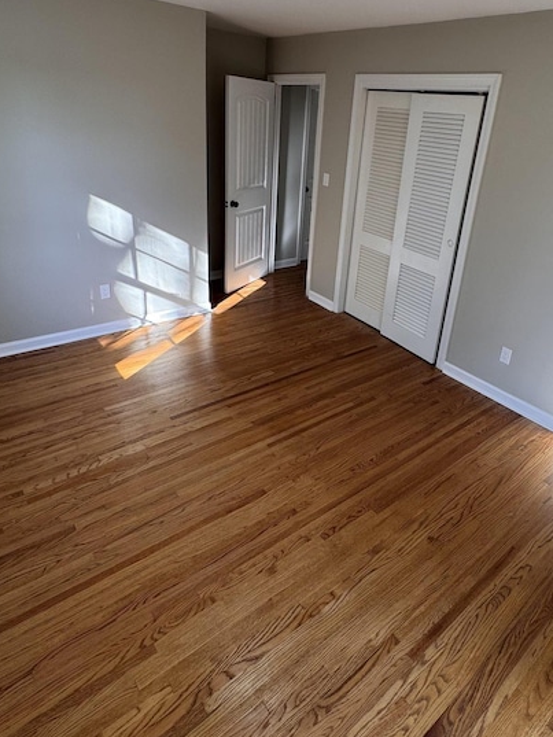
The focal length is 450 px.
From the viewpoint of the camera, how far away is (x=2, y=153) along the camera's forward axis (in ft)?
9.19

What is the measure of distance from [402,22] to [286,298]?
2.62 meters

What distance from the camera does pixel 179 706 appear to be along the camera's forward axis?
1642 mm

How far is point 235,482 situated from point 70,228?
2166 mm

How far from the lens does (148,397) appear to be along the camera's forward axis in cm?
302

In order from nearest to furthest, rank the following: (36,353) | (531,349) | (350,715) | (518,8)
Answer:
(350,715)
(518,8)
(531,349)
(36,353)

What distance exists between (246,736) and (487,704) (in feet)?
2.55

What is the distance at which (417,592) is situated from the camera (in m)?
1.93

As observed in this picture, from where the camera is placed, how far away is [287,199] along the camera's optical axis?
501 centimetres

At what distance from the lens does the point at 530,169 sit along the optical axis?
2.36m

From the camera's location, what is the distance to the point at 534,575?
1.98 meters

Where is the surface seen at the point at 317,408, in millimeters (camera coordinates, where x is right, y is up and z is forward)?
(285, -217, 2958)

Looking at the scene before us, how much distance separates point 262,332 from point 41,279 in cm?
168

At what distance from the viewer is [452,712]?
1596 millimetres

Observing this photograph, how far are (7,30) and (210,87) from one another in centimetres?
181

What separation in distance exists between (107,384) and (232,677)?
6.42ft

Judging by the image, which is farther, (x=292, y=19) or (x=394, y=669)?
(x=292, y=19)

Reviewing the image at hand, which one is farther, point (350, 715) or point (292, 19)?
point (292, 19)

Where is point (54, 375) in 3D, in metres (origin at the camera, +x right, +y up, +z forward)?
(-1.46, 0.01, 3.22)

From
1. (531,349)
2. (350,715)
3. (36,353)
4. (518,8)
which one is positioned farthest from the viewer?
(36,353)

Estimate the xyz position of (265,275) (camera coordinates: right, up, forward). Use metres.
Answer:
(-0.10, 1.13, 5.09)

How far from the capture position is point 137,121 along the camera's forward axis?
3111 millimetres

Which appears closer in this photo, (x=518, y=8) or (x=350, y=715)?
(x=350, y=715)
